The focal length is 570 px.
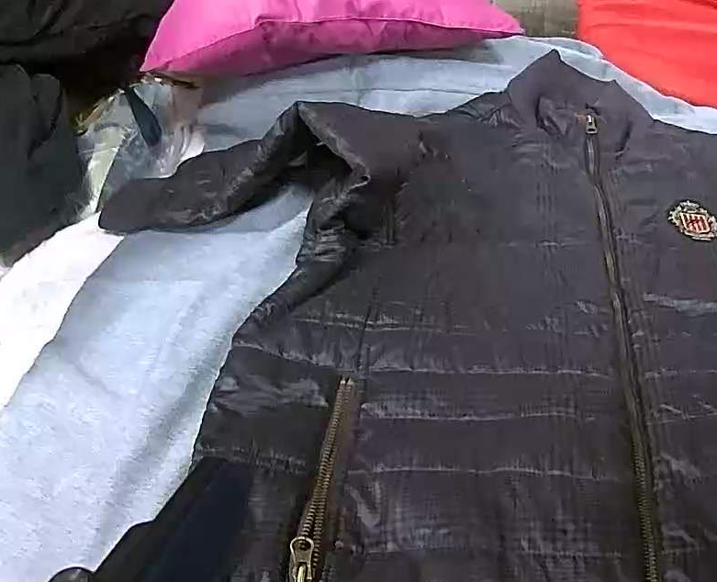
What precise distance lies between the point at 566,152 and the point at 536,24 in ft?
2.071

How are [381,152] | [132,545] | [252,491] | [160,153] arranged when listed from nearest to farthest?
[132,545], [252,491], [381,152], [160,153]

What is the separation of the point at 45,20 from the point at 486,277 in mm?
512

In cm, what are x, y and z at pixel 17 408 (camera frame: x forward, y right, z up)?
(38.3, -27.6, -8.7)

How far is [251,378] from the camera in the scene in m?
0.344

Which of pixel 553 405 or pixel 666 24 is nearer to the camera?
pixel 553 405

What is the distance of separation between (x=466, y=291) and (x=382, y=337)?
7.0 centimetres

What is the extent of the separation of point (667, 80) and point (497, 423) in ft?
2.293

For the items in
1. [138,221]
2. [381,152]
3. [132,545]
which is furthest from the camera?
[138,221]

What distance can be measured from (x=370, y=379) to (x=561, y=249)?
185 mm

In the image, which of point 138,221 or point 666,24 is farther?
point 666,24

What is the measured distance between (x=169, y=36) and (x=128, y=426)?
40.4 cm

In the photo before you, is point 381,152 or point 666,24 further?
point 666,24

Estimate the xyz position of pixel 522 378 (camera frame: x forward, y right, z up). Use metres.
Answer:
(0.318, 0.096, -0.052)

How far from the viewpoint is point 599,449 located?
0.270m

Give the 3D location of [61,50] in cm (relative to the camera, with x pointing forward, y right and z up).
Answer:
(50.6, -33.0, 25.0)

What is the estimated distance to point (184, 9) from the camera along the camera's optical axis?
551 mm

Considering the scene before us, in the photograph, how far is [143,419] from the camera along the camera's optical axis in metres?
0.348

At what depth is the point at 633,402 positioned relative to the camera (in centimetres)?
29.1

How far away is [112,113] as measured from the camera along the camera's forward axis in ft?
2.061

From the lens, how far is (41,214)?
0.536m

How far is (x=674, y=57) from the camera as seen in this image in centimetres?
72.0

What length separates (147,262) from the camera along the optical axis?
1.607 ft
